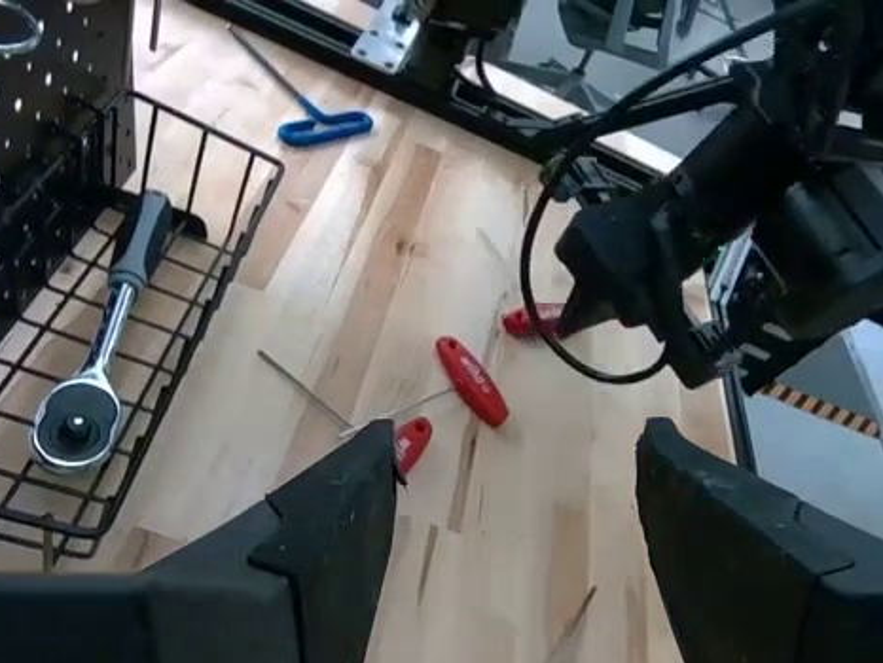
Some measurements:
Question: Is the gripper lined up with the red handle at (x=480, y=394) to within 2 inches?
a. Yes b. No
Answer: b.

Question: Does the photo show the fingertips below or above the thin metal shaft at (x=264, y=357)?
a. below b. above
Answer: a.

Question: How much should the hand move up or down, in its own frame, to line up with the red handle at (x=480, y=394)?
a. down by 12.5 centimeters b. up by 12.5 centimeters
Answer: a.

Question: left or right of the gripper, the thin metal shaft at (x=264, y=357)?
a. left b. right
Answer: a.

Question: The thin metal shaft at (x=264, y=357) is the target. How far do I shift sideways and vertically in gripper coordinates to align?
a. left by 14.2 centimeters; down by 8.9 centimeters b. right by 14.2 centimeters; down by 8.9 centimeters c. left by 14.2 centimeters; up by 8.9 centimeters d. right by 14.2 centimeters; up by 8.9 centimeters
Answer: a.

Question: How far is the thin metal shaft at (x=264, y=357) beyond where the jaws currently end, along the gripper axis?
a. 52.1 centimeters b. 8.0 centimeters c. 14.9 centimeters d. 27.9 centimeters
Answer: d.

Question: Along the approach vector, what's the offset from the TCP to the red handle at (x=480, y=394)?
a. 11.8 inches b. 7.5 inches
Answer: a.

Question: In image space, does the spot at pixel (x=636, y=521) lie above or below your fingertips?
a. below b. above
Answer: a.

